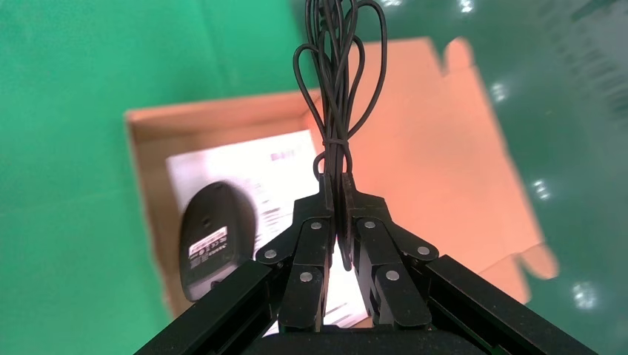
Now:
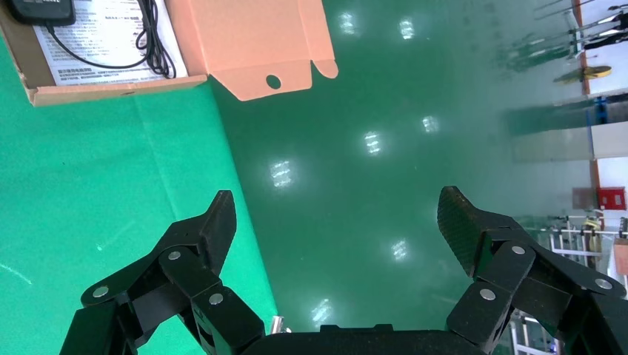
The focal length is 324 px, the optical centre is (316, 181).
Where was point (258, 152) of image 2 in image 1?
out of view
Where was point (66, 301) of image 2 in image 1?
out of view
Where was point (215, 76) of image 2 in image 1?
hidden
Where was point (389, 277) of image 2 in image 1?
out of view
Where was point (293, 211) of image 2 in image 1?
out of view
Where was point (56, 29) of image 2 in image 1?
hidden
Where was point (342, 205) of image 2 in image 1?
out of view
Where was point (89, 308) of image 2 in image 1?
on the gripper
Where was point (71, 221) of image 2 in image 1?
out of view
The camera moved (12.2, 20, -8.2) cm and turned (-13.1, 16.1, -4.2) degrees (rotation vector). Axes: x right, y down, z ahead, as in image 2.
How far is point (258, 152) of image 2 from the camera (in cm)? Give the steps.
Match in image 1: out of view, so can't triangulate
Depth ≈ 51.0 cm
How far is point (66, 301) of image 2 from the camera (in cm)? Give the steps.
Match in image 1: out of view, so can't triangulate
Depth ≈ 33.8 cm
